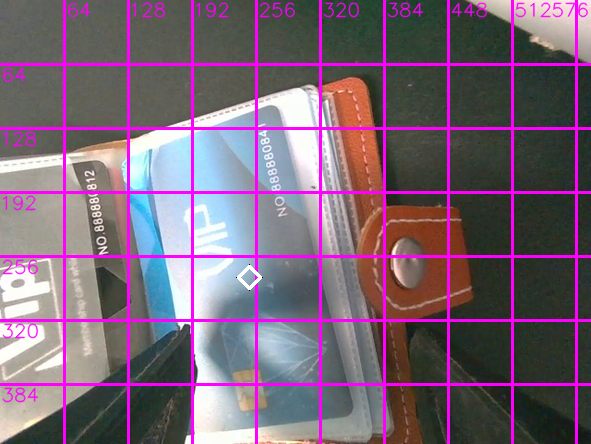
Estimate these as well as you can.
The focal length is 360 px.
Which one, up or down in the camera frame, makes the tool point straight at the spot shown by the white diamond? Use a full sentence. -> As shown by the wrist cam, the gripper reaches the spot shown by the white diamond in aim by moving up.
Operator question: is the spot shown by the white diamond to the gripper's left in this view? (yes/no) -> Yes
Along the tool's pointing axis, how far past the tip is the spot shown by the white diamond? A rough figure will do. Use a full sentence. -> The forward offset of the spot shown by the white diamond from the gripper's fingertips along the gripper's axis is 1 centimeter.
